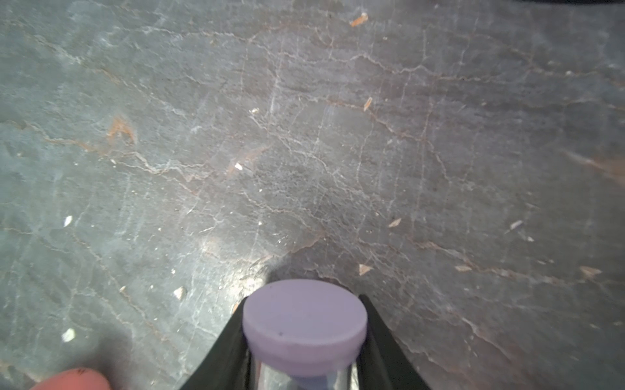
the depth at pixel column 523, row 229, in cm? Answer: 9.1cm
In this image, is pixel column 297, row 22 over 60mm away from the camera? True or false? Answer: True
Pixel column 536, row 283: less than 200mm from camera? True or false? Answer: True
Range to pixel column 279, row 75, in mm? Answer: 110mm
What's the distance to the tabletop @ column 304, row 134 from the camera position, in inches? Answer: 4.2in
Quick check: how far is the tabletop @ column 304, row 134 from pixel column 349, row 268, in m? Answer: 0.062m
